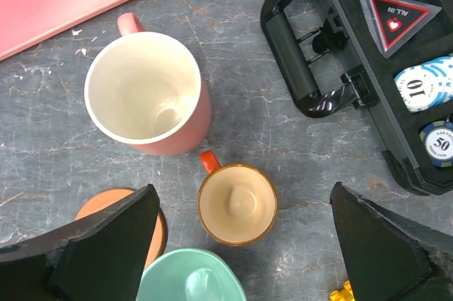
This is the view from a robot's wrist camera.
Query: Seen from the camera, in which direction would pushing the pink cup located at 146,92 sideways first bring it nearer to the brown cup located at 236,202: right or left?
Result: right
Query: Scanning the photo bottom row first and moving up, which gets encountered later, the teal cup located at 191,293 or the pink cup located at 146,92?
Result: the pink cup
Query: Which should a helper touch first if told to work through the objects from right to left in this photo, the pink cup located at 146,92 or the brown cup located at 236,202?
Result: the brown cup
